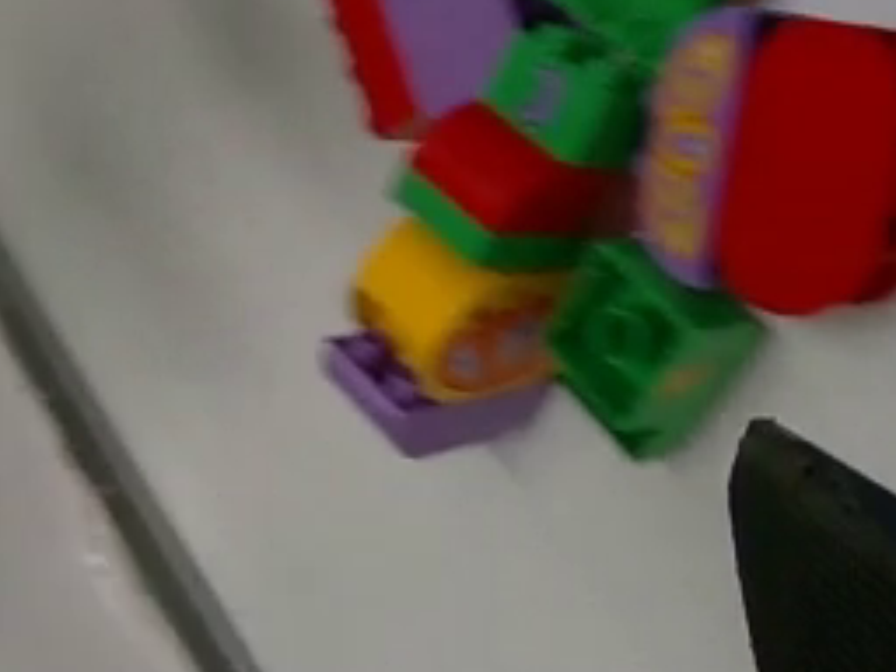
**On a slide of this picture viewed from its reverse side, which way from the small purple brick at x=421, y=428 is the small green lego at x=568, y=89, right or left?**
Left.

**To have a horizontal scan of the image reach the small green lego at x=568, y=89 before the small purple brick at x=421, y=428, should it begin at the right or left edge?**
Right.

**Which side of centre, right or left, is the only one the green brick at x=645, y=344 is present in?**
Right.

